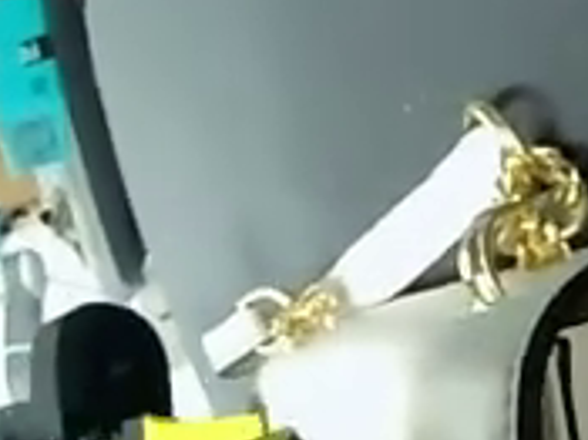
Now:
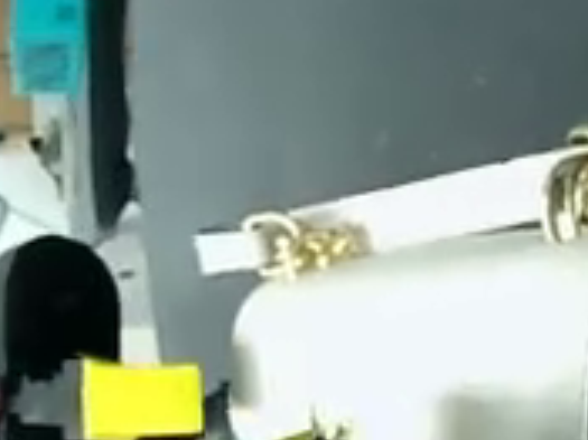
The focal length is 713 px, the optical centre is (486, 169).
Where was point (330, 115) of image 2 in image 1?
[286, 161]
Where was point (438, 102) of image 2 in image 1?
[375, 137]
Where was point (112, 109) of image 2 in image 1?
[107, 166]
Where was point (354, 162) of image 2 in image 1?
[318, 205]
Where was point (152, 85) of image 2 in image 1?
[131, 146]
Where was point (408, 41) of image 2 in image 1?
[333, 79]
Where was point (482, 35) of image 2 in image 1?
[396, 64]
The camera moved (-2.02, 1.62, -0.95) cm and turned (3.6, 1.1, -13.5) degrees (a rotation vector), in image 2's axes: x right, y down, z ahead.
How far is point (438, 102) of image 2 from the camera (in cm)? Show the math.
Same point in image 1: (375, 137)
Lens distortion: small
Corrected for the turn = (375, 137) rotated by (-3.6, -1.1, 13.5) degrees = (367, 155)
Parallax in x = 367 - 438 = -71 px
Pixels from centre = 367 - 486 = -119 px
Depth = (focal length × move right - pixels from centre × move ahead) / parallax = (713 × (-2.02) - (-119) × (-0.95)) / (-71) = (-1440.26 - 113.05) / (-71) = -1553.31 / (-71) = 21.9 cm
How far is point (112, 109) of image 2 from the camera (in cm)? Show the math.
Same point in image 1: (107, 166)
Lens distortion: too large to triangulate
Depth ≈ 125.5 cm
